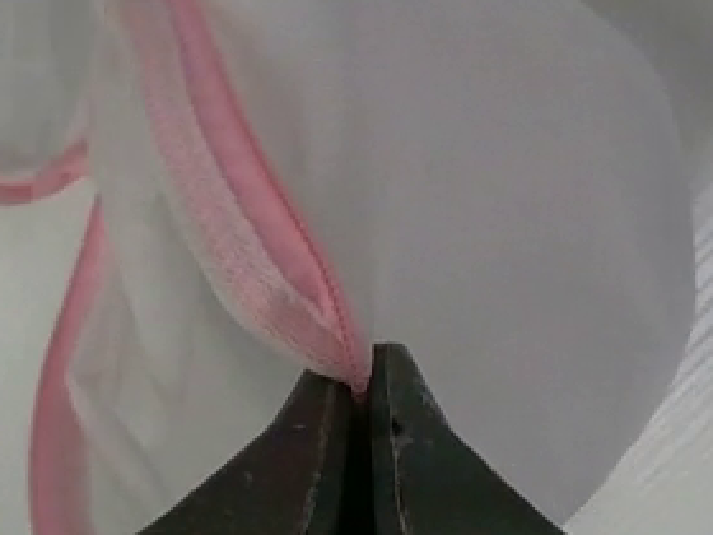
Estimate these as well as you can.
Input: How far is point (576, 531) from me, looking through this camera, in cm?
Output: about 30.5cm
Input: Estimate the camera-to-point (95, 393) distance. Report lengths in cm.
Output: about 34.3cm
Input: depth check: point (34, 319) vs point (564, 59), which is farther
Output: point (34, 319)
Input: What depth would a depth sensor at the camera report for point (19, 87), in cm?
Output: about 32.1cm
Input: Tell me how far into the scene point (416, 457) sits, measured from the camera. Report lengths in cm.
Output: about 10.0cm
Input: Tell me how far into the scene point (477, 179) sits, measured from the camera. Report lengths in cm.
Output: about 27.7cm
